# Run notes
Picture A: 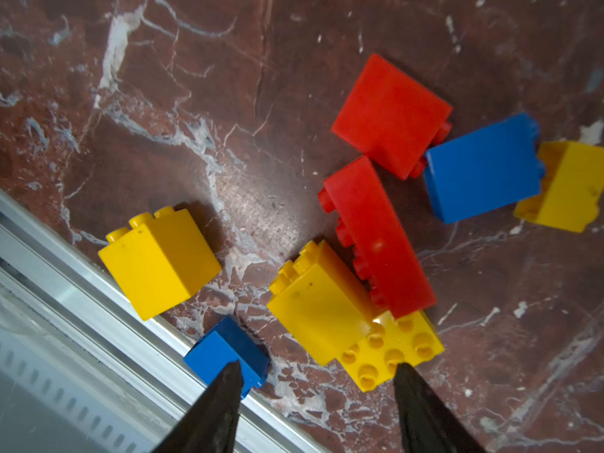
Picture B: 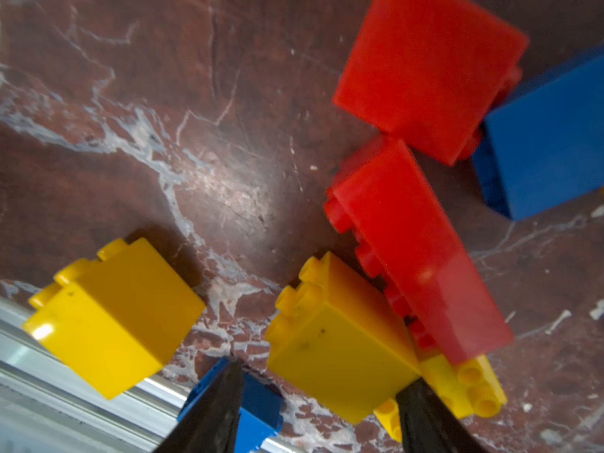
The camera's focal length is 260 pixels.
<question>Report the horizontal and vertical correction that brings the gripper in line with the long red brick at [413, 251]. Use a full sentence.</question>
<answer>Along its own axes, the gripper should go toward the long red brick at [413, 251] by 2.6 centimeters right and 5.3 centimeters up.</answer>
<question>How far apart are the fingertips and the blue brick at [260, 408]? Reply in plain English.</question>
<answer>Straight-line range from the fingertips to the blue brick at [260, 408]: 4.7 centimeters.</answer>
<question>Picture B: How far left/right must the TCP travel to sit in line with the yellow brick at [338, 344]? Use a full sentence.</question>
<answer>The side offset from the fingertips to the yellow brick at [338, 344] works out to 0.8 centimeters right.</answer>
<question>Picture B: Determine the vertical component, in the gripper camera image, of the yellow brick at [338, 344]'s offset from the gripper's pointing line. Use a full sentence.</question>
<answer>In the wrist view, the vertical jog that puts the tool tip in line with the yellow brick at [338, 344] is 2.3 centimeters up.</answer>
